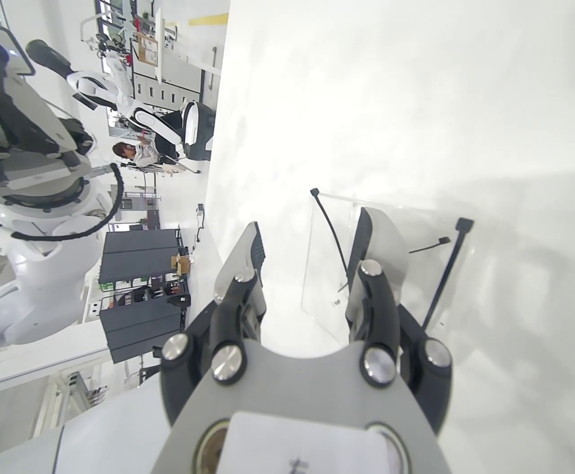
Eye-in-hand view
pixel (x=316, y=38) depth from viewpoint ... 0.200 m
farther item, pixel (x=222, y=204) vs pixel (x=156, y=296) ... Pixel (x=156, y=296)
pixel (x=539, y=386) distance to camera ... 0.090 m
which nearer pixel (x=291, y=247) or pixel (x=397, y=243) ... Pixel (x=397, y=243)
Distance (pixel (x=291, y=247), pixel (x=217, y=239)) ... 0.291 m
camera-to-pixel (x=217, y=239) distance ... 0.462 m
